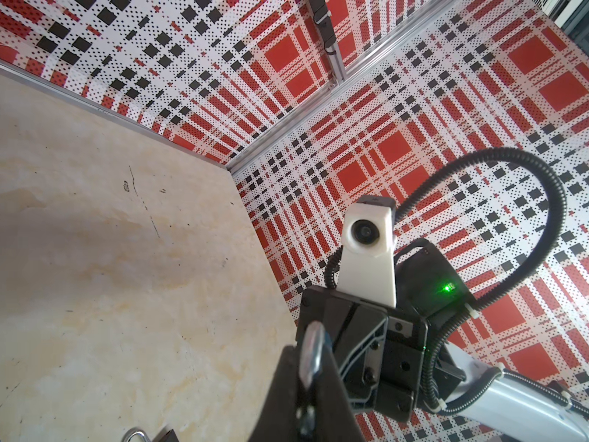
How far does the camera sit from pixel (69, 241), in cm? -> The camera is 33.3 centimeters from pixel (69, 241).
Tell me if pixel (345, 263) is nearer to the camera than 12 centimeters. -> no
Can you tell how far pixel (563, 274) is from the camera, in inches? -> Estimated at 21.2 inches.
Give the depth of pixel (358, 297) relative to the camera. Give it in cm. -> Depth: 21.1 centimeters.
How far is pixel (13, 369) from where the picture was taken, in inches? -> 9.6 inches, roughly.
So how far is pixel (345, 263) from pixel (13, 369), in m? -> 0.318 meters or so.
